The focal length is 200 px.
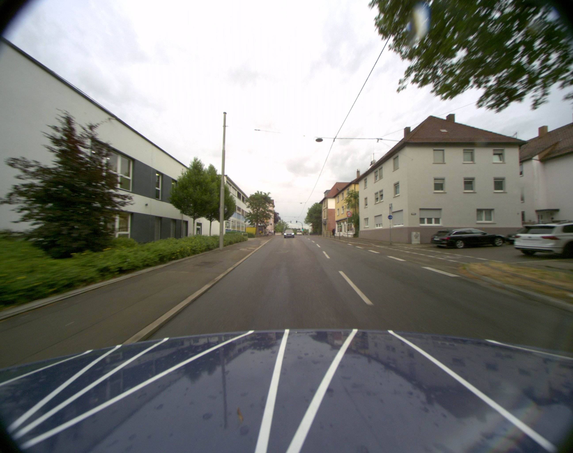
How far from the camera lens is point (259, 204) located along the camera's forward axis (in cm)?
4239

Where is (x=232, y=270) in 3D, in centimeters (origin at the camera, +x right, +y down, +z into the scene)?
(-212, 160, 776)

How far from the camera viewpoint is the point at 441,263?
923 centimetres

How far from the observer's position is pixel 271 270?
7.81 meters

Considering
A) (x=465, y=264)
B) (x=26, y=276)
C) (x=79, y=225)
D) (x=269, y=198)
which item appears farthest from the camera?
(x=269, y=198)

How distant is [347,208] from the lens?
124 feet

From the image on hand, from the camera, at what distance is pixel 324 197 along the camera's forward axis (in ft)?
217

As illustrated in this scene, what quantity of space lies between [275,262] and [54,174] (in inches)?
356

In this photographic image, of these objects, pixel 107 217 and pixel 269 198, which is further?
pixel 269 198

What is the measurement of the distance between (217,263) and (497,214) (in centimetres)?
2499

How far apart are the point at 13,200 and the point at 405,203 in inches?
960

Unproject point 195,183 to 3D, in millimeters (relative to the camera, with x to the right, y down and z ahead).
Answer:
(-7635, -3762, 16740)

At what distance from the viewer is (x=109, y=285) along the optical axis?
5.49 metres

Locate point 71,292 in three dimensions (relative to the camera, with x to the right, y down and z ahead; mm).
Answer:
(-4997, 1468, 4645)

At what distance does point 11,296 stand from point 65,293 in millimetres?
924

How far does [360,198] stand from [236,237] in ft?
68.6

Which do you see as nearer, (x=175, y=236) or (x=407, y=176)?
(x=407, y=176)

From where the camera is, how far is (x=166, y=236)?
1953cm

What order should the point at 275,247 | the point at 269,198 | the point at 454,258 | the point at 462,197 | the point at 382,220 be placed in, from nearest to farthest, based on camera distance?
the point at 454,258 → the point at 275,247 → the point at 462,197 → the point at 382,220 → the point at 269,198

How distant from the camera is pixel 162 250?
8.18 m

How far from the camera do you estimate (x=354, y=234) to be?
112 ft

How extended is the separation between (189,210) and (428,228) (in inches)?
841

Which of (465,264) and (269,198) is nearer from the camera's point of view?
(465,264)
